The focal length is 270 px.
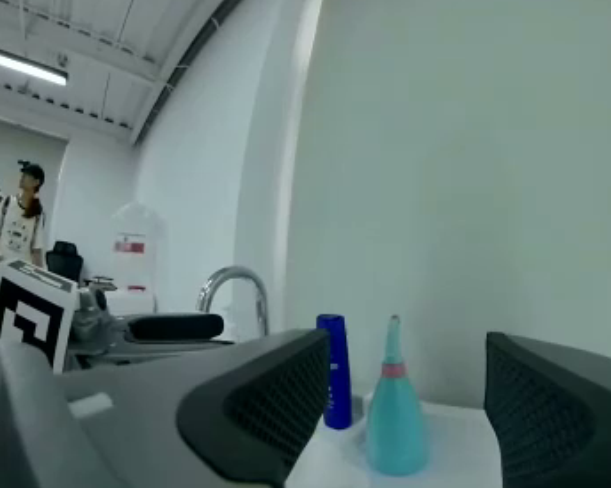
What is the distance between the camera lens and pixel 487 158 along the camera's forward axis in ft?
1.351

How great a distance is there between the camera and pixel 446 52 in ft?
1.606

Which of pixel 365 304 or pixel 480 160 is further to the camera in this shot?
pixel 365 304

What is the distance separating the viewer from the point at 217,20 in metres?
1.664

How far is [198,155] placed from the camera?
48.77 inches

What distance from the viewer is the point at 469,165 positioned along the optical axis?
0.441m

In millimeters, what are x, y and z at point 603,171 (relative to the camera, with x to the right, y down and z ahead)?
(466, -109, 244)

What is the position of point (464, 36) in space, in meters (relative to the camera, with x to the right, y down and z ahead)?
(0.343, -0.506, 0.450)

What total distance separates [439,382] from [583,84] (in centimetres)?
65.9

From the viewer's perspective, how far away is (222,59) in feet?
4.300

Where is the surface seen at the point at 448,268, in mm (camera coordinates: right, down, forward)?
(270, 55, 469)

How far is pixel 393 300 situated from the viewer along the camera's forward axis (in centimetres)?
56.6

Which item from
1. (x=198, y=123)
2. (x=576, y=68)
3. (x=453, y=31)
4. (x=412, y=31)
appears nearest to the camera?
(x=576, y=68)

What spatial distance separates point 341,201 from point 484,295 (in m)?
0.433

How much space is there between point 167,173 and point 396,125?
162.3 centimetres

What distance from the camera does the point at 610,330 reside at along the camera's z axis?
0.767 feet

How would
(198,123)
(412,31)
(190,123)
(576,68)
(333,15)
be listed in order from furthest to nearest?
(190,123)
(198,123)
(333,15)
(412,31)
(576,68)

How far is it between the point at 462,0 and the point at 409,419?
0.924 meters

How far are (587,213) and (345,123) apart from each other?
657 millimetres

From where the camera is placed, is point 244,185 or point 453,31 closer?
point 453,31

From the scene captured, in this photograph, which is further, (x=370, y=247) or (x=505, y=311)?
(x=370, y=247)

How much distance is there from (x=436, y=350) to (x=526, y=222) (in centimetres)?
30.7

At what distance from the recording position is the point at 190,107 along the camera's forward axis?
5.305 ft
